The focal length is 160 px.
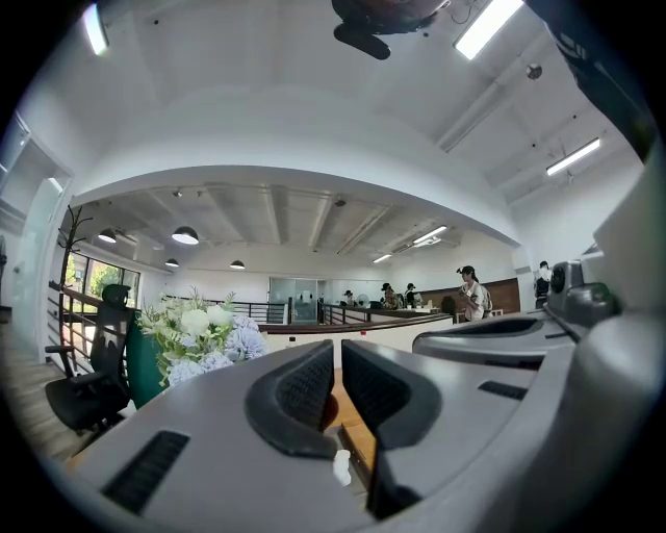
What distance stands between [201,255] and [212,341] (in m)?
6.39

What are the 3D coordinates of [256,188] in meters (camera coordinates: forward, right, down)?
(2.906, -1.584, -1.594)

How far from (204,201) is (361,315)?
14.166ft

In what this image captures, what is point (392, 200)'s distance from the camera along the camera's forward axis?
1.47 meters

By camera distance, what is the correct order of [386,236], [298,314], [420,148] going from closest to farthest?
[420,148], [386,236], [298,314]

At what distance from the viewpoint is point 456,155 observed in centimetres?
199.9

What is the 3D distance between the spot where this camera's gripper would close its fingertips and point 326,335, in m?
0.80

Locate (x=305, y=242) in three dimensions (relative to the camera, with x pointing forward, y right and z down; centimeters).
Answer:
(542.8, -94.9, -81.2)

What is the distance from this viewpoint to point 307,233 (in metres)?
4.95

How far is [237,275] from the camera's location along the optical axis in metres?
5.11

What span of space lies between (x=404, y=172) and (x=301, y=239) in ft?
14.22

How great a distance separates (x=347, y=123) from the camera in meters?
1.44

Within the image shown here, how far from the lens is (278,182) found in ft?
4.01

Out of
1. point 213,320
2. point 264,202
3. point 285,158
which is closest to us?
point 213,320

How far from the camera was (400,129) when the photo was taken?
1.68m

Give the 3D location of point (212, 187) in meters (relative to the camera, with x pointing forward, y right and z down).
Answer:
(2.557, -2.441, -1.580)

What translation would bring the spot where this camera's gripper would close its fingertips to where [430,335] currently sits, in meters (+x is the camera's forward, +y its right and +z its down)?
(-0.015, 0.061, -0.003)

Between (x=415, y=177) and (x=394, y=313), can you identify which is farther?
(x=394, y=313)

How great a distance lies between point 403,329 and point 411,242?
421.7 centimetres

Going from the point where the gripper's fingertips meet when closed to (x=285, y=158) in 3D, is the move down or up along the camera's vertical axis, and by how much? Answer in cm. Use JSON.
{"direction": "up", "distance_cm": 91.4}

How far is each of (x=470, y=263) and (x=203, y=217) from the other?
299.35 inches

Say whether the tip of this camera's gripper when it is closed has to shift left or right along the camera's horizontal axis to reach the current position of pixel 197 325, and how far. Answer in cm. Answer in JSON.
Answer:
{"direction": "left", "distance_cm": 17.5}

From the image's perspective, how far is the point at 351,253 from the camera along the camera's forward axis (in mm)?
5630

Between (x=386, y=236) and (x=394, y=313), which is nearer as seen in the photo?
(x=394, y=313)

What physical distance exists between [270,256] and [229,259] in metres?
1.46

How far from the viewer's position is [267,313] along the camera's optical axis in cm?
528.3

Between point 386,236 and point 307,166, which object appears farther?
point 386,236
